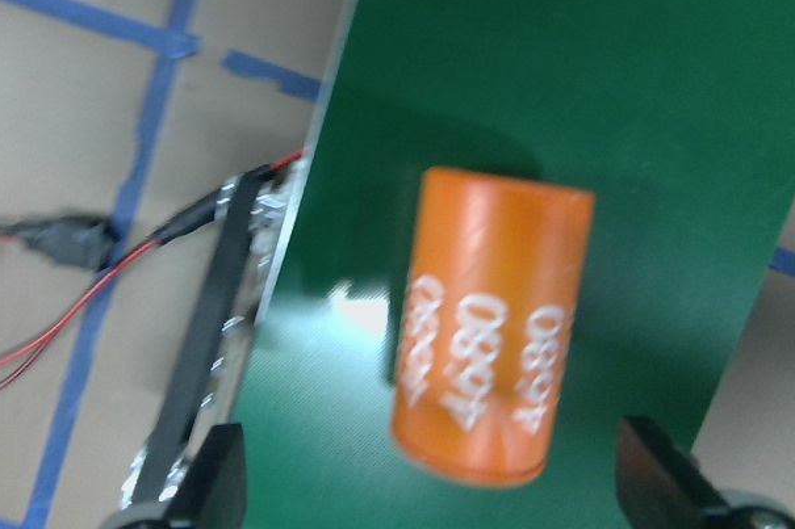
Tell me whether the orange cylinder at 501,240 is left or right of the end effector.
Right
Given the gripper's current pointing direction, how far ahead of the fingertips is the orange cylinder at 501,240, in cm?
0.7 cm
In the camera on the hand, the orange cylinder at 501,240 is how much up or down from the gripper center line, in cm?
5.1 cm up
